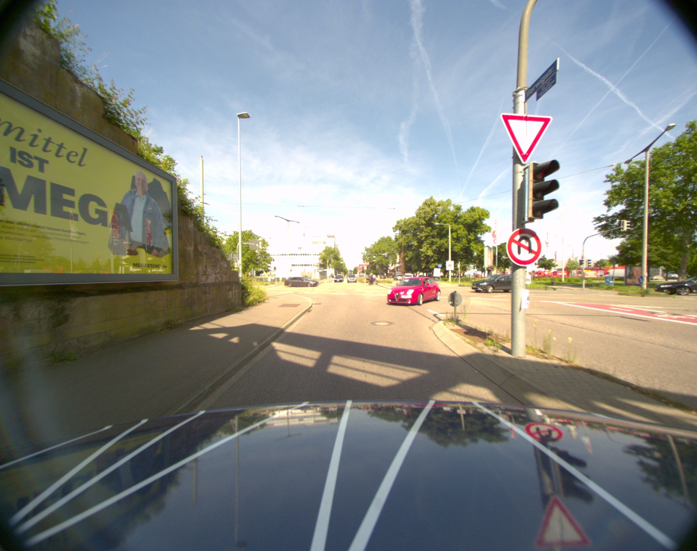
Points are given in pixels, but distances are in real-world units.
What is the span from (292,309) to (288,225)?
27.9 metres

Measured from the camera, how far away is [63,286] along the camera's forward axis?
402 centimetres

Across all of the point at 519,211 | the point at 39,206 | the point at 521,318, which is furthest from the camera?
the point at 519,211

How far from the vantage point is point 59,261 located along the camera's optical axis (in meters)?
4.06

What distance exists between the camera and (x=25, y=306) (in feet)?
12.5

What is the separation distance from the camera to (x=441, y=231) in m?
65.3

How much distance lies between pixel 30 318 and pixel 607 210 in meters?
39.0

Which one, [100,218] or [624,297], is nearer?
[100,218]

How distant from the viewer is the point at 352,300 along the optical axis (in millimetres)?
16227

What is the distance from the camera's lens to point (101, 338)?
489 cm

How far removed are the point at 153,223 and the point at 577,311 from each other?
15.9 meters

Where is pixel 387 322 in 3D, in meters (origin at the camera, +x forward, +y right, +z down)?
(8.63, 1.33, 1.56)

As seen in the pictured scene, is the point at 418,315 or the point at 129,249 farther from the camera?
the point at 418,315

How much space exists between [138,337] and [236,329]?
225cm

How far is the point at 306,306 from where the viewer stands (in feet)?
41.4

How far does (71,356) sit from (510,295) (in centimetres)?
2216

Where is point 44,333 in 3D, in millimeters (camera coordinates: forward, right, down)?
(3976, -4959, 898)

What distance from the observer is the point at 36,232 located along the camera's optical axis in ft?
12.3

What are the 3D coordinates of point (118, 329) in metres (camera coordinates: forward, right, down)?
(5.24, -4.96, 1.10)

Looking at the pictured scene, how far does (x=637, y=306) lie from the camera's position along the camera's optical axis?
12441 mm

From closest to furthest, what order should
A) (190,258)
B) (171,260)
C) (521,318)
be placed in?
(171,260) → (190,258) → (521,318)

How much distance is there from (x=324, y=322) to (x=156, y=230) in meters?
5.50

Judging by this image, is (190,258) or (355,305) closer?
(190,258)
